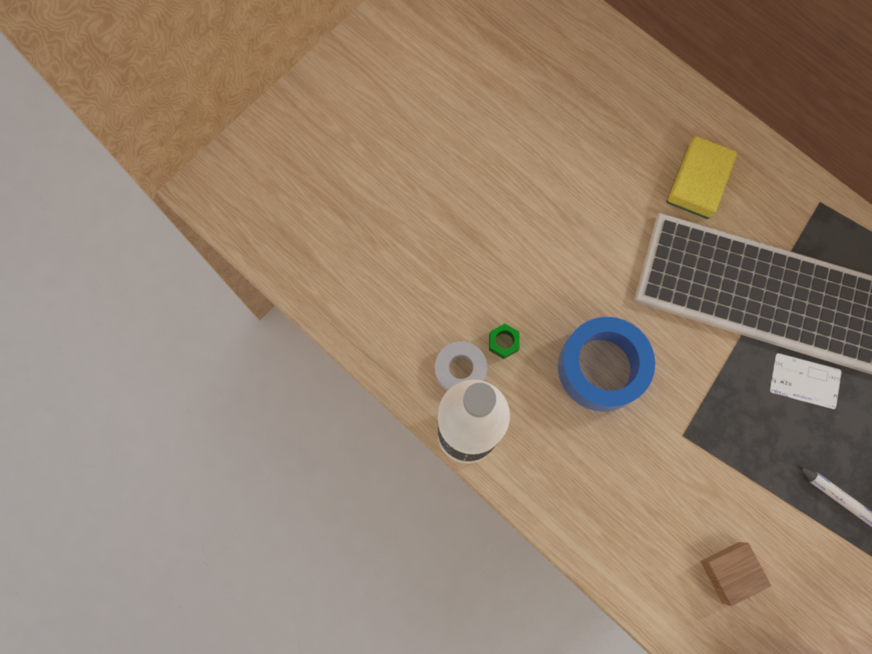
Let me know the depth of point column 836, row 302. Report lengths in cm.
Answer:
101.6
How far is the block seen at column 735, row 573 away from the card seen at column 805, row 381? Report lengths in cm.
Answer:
27.1
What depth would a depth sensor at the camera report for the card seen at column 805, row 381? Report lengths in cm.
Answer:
100.7
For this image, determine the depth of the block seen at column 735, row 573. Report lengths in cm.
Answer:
92.2
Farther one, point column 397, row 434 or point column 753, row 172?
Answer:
point column 397, row 434
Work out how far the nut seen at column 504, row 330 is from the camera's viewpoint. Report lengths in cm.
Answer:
100.9
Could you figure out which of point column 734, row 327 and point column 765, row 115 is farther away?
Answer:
point column 765, row 115
